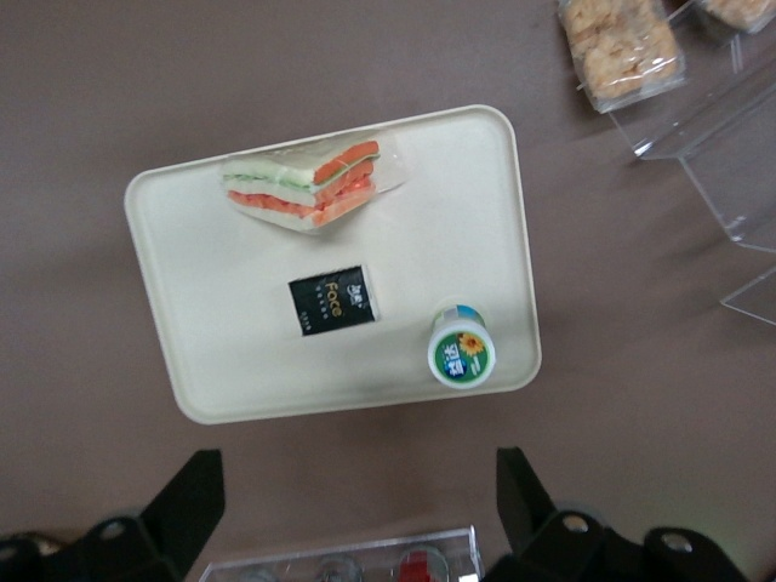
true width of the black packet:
0.073 m.
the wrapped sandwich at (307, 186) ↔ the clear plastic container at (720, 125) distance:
0.352 m.
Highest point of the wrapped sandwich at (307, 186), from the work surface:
0.106 m.
